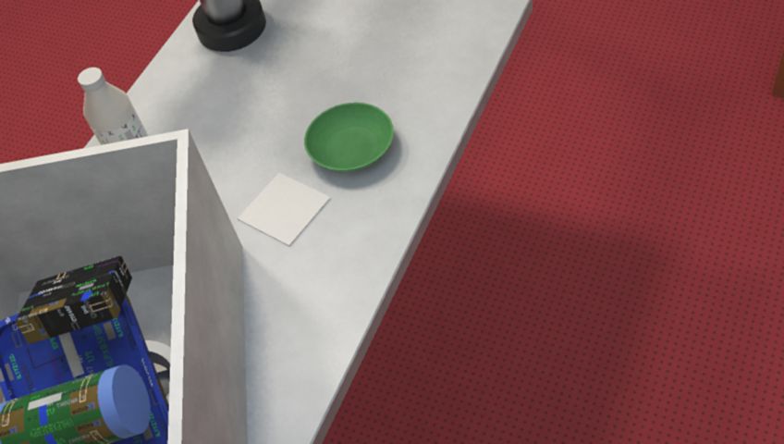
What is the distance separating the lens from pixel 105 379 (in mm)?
860

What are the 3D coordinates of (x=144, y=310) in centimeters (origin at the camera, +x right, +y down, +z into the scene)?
(-30.2, 10.8, 112.5)

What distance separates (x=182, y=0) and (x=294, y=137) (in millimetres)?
1376

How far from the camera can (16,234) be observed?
1.08 m

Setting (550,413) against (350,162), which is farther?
(550,413)

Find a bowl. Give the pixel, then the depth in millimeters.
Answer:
(349, 137), 1249 millimeters

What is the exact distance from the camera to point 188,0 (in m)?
2.48

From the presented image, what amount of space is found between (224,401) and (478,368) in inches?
33.07

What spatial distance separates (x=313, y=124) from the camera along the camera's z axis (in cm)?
124.1

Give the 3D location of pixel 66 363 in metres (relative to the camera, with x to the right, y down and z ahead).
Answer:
(-0.341, 0.148, 0.966)

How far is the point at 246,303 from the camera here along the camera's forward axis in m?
1.11

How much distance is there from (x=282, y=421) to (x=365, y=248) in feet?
0.79

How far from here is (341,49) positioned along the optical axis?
1363 mm

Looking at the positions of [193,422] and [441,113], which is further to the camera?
[441,113]

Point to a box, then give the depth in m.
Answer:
[75,300], 0.880 m

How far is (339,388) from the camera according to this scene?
1031 millimetres

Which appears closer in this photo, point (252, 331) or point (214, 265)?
point (214, 265)

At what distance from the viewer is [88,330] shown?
38.32 inches

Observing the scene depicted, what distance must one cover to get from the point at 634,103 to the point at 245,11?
3.281ft
